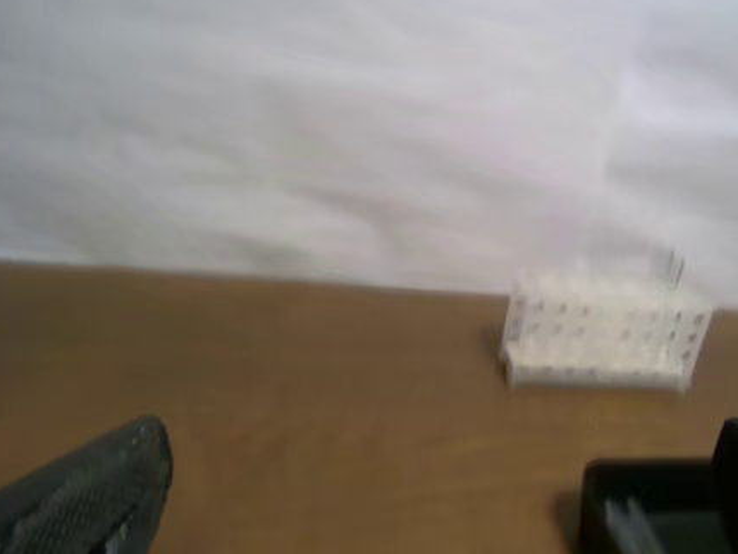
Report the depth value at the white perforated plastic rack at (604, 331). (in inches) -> 20.1 in
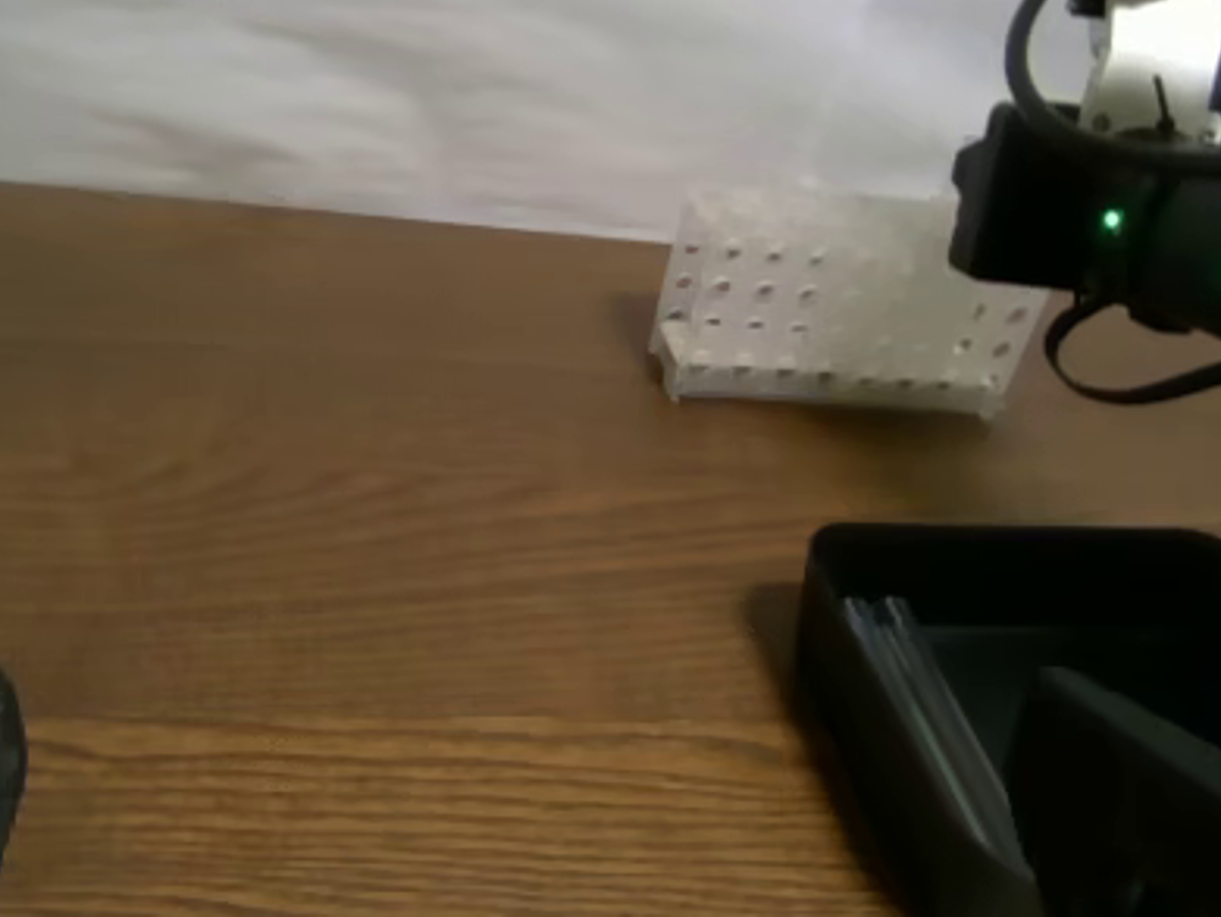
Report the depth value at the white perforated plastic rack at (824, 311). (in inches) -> 19.2 in
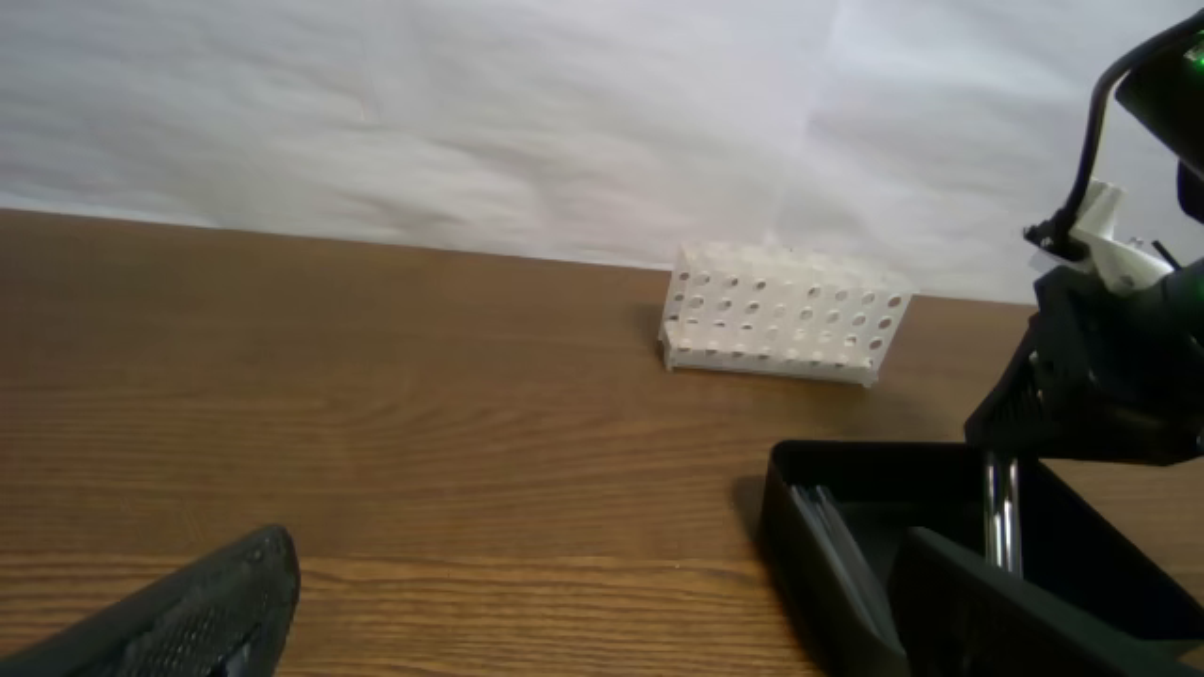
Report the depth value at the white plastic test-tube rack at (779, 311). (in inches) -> 19.2 in
